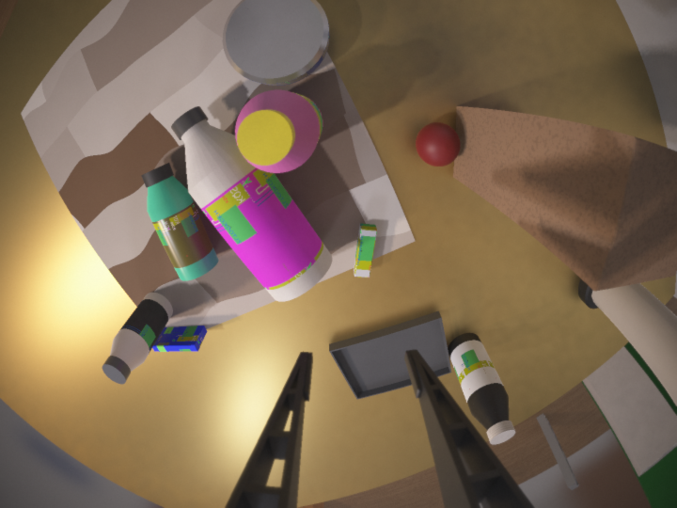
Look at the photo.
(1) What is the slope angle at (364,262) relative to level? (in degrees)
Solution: About 0 degrees.
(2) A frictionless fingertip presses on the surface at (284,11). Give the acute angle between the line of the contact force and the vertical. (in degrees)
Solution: About 0 degrees.
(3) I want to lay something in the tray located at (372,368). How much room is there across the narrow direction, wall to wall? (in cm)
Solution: About 10.8 cm.
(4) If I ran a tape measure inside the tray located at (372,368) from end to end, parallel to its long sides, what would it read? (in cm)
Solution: About 13.8 cm.
